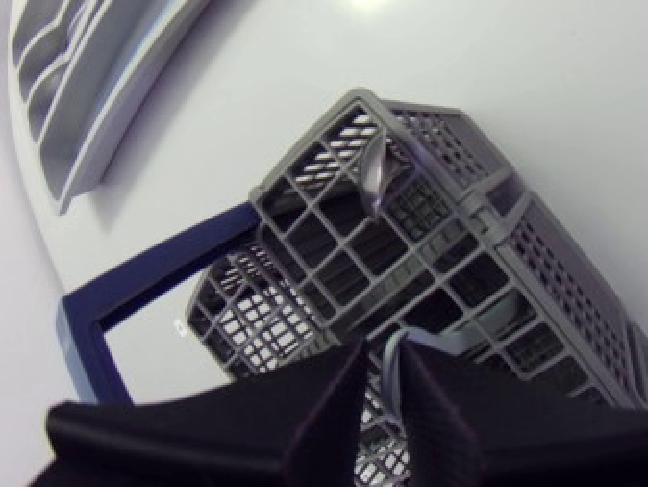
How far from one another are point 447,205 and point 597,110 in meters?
0.13

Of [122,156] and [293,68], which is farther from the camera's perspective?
[122,156]

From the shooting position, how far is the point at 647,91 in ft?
0.56

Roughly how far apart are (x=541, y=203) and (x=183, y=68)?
0.30 m

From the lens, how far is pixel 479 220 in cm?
12.4

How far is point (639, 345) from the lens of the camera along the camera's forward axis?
175 mm

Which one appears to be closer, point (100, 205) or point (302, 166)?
point (302, 166)

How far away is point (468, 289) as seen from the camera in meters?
0.13

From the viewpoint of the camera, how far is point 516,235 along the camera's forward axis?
14.9 cm

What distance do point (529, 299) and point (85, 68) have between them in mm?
430

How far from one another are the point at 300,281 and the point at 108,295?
0.07 meters

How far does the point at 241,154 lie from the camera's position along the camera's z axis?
1.063 ft

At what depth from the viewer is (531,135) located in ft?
0.69

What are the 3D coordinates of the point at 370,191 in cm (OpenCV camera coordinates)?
(1.4, -1.6, 13.0)

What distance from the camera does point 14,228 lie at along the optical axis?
23.20 inches

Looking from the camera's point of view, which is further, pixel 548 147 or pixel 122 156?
pixel 122 156

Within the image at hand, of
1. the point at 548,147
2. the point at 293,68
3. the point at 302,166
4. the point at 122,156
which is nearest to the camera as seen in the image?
the point at 302,166

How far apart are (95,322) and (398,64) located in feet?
0.70

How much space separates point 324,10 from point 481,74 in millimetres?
113

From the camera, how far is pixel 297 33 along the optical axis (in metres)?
0.27

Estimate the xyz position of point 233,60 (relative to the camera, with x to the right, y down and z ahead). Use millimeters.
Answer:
(-72, -137, 306)

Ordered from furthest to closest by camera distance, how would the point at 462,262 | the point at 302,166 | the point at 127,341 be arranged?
the point at 127,341
the point at 302,166
the point at 462,262

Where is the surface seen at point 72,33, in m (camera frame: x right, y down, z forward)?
(-0.310, -0.243, 0.415)
